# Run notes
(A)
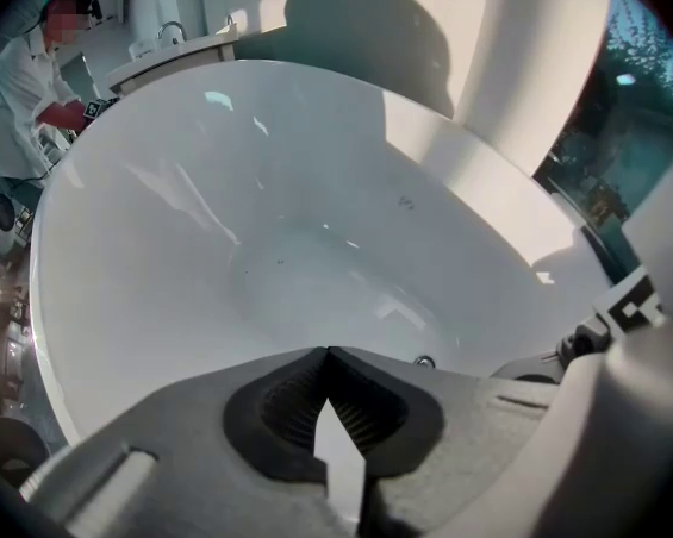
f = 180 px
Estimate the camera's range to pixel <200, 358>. about 387 mm
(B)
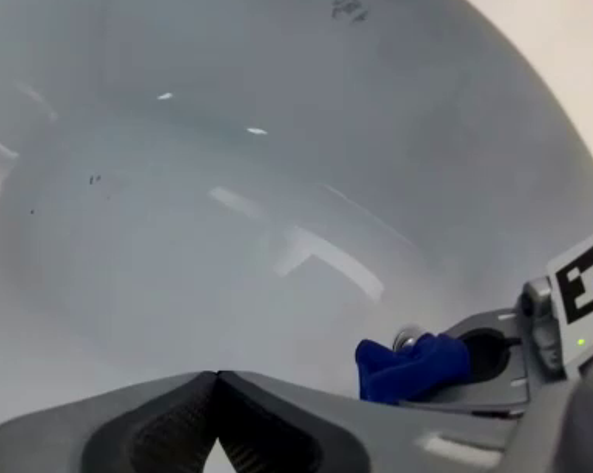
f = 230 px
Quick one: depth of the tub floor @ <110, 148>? about 242 mm
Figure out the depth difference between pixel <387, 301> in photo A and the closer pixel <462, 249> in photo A about 117 mm
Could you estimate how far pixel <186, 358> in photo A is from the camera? about 374 mm
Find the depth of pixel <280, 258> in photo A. about 543 mm
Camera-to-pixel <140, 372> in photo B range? about 186 mm
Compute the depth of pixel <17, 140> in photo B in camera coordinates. about 166 mm
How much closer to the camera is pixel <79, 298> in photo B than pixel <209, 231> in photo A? 271 mm
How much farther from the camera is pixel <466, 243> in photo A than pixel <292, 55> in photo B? 109 mm
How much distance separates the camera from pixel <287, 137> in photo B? about 320 mm
